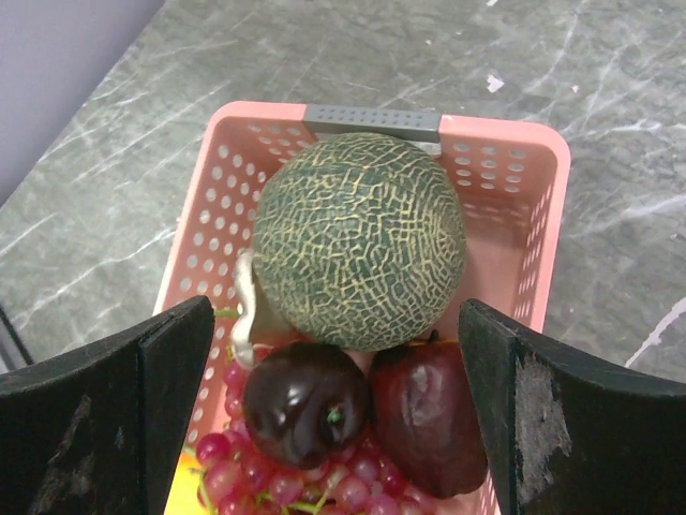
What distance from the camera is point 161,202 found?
0.37 m

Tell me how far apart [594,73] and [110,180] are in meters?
0.41

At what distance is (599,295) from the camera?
0.844 ft

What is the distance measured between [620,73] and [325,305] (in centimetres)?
25.3

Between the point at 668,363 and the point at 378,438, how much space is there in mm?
173

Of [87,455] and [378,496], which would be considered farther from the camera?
[378,496]

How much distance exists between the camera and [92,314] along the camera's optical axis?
1.224 ft

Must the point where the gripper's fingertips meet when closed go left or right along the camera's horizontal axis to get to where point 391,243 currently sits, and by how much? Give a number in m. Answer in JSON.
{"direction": "right", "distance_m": 0.021}

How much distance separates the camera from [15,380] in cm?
7.5

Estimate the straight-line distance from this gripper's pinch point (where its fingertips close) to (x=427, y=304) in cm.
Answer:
6.7

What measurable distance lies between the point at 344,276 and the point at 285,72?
0.24 metres

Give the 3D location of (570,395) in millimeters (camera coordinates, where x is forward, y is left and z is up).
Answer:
(74, -39, -25)

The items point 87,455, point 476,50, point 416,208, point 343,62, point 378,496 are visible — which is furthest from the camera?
point 343,62

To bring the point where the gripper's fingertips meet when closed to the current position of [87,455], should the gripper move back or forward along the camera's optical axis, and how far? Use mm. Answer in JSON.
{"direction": "back", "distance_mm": 72}

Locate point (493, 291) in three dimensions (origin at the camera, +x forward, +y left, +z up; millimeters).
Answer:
(274, -93, -24)

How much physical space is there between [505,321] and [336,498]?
6.11 inches

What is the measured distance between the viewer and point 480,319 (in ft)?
0.40

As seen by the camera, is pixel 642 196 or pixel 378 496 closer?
pixel 378 496

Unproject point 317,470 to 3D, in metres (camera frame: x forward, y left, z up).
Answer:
(0.223, 0.018, -0.115)

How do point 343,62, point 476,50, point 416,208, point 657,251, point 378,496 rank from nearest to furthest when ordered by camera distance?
1. point 416,208
2. point 378,496
3. point 657,251
4. point 476,50
5. point 343,62

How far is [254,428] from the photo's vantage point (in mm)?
207

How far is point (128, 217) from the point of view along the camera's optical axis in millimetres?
382

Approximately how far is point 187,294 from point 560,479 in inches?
9.37

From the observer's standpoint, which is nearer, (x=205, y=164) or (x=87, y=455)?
(x=87, y=455)

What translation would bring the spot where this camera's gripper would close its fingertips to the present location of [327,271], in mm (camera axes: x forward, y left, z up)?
(37, 7, 9)

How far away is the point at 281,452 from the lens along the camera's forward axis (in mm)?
202

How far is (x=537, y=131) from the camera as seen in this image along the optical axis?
8.04 inches
